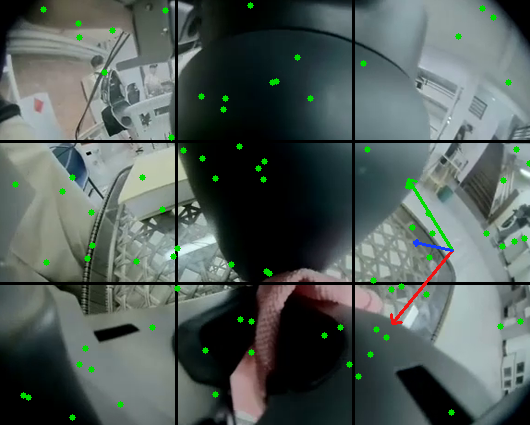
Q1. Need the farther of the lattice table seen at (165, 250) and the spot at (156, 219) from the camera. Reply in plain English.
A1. The spot at (156, 219), by depth.

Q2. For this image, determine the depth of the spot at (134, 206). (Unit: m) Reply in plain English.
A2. I'd estimate 0.162 m.

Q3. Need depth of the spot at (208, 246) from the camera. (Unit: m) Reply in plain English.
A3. The camera is 0.179 m from the spot at (208, 246).

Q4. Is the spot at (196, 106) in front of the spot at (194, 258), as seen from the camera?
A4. yes

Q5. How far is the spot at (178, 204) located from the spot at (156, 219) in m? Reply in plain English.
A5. The distance is about 0.046 m.

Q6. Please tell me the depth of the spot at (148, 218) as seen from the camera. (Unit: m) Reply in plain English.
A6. About 0.192 m.

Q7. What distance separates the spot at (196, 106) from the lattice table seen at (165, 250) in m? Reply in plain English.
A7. Best guess: 0.181 m.

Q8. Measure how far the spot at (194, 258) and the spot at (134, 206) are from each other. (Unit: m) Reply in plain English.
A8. Estimated: 0.124 m.

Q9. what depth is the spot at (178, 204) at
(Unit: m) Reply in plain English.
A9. Around 0.201 m.

